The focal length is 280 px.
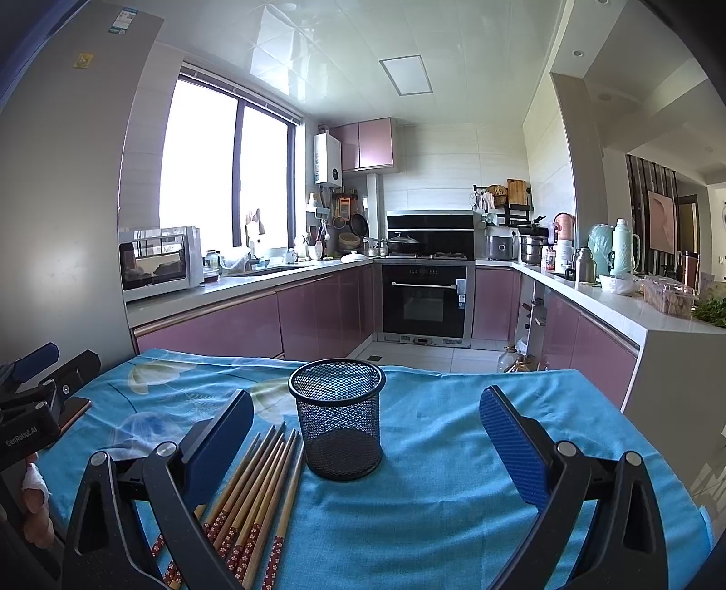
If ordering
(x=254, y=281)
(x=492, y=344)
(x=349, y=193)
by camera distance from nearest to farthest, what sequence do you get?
(x=254, y=281) → (x=492, y=344) → (x=349, y=193)

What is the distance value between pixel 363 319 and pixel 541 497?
2.422 metres

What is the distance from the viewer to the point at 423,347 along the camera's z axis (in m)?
2.538

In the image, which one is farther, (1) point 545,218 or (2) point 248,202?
(2) point 248,202

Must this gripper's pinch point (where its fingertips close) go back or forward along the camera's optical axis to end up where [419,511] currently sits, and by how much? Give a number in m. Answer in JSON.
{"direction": "forward", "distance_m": 0.067}

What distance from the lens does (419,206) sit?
281.7 cm

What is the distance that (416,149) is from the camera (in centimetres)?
263.9

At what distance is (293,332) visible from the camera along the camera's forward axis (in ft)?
4.763

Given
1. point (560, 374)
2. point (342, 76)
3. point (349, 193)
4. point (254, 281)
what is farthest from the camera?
point (349, 193)

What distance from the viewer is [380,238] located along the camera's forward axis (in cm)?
298.7

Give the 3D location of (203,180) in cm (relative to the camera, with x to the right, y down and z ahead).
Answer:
(-106.2, -88.2, 145.8)

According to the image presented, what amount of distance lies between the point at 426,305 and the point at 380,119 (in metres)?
2.031

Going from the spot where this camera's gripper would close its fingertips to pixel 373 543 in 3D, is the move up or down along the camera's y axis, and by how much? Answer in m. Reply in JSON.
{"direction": "down", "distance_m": 0.146}

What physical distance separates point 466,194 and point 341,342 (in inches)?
78.67

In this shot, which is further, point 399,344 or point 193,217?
point 399,344

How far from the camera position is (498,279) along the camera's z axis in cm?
218.5

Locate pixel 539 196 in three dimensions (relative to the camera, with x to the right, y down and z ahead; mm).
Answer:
(1658, -1115, 2094)

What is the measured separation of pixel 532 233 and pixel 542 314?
696 millimetres

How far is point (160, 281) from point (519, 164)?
3168 mm

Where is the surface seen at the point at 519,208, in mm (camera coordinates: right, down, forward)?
(1595, -1090, 2406)

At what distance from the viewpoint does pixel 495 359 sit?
218.2cm

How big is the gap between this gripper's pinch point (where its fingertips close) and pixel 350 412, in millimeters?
107

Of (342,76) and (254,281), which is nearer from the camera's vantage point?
(254,281)

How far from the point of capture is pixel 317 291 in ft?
5.476

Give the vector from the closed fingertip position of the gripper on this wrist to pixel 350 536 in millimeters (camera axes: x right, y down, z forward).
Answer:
(-13, 144, 45)

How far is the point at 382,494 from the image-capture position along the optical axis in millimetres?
222

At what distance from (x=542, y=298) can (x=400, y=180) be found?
6.755 ft
